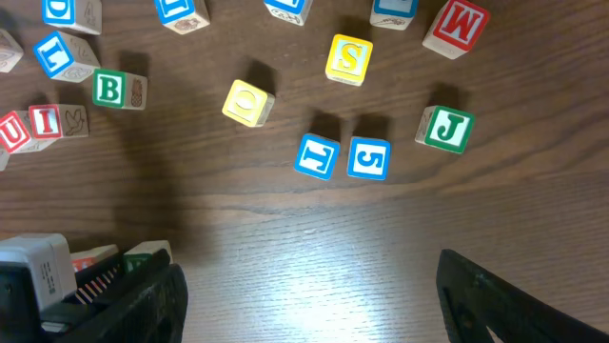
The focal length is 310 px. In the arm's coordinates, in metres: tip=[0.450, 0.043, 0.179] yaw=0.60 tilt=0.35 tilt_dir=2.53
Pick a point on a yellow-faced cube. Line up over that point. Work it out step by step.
Yellow-faced cube: pixel (352, 49)
Spot straight below the gripper: (329, 187)
Gap right in the image ≈ 0.018 m
Gap up in the image ≈ 0.109 m
Image right, in the arm's axes = (cos(yaw), sin(yaw)) = (cos(0.60), sin(0.60)) = (0.825, 0.565)
Image up, in the arm's axes = (-sin(yaw), cos(yaw)) = (-0.565, 0.825)
Move = gap right × image right + gap up × image up = 0.018 × (0.825, 0.565) + 0.109 × (-0.565, 0.825) = (-0.047, 0.100) m
Goal = tip + move = (0.450, 0.043) + (-0.047, 0.100) = (0.403, 0.143) m
Length of the move = √((-0.047)² + 0.100²) = 0.110 m
Already lined up (within 0.02 m)? 0.110 ≥ 0.02, so no
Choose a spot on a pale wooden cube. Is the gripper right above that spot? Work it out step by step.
Pale wooden cube: pixel (74, 14)
Spot straight below the gripper: (329, 187)
Gap right in the image ≈ -0.211 m
Gap up in the image ≈ 0.145 m
Image right, in the arm's axes = (cos(yaw), sin(yaw)) = (cos(0.60), sin(0.60)) = (0.825, 0.565)
Image up, in the arm's axes = (-sin(yaw), cos(yaw)) = (-0.565, 0.825)
Move = gap right × image right + gap up × image up = -0.211 × (0.825, 0.565) + 0.145 × (-0.565, 0.825) = (-0.256, 0.000) m
Goal = tip + move = (0.450, 0.043) + (-0.256, 0.000) = (0.194, 0.043) m
Length of the move = √((-0.256)² + 0.000²) = 0.256 m
Lined up (within 0.02 m)? 0.256 ≥ 0.02, so no
